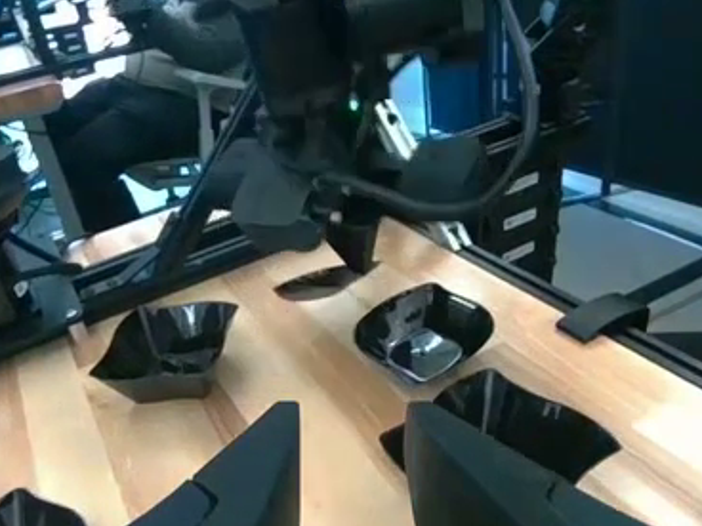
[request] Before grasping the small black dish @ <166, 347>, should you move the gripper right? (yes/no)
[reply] No.
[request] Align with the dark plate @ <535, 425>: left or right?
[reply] Right.
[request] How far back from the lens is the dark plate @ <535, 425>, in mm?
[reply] Around 330 millimeters.
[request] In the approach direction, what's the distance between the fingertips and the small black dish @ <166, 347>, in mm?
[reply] Around 338 millimeters.
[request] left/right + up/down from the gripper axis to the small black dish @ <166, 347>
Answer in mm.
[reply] Left 112 millimeters, then down 120 millimeters.
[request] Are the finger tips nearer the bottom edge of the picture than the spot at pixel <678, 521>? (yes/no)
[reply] No.
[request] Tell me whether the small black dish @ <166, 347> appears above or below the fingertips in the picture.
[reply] Above.
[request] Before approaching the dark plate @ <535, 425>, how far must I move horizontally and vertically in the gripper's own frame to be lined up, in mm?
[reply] Right 115 millimeters, then down 108 millimeters.
